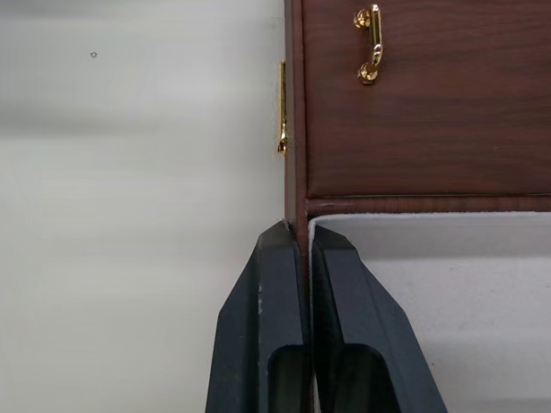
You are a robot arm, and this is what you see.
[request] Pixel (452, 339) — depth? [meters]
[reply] 0.103 m
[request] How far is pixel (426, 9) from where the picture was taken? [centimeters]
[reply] 10.3 cm
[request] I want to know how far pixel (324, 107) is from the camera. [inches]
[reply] 3.7 in
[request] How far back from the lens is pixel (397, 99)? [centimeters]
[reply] 9.7 cm
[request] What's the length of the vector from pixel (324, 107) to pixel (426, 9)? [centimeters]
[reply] 4.5 cm
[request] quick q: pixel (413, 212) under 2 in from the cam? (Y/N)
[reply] N
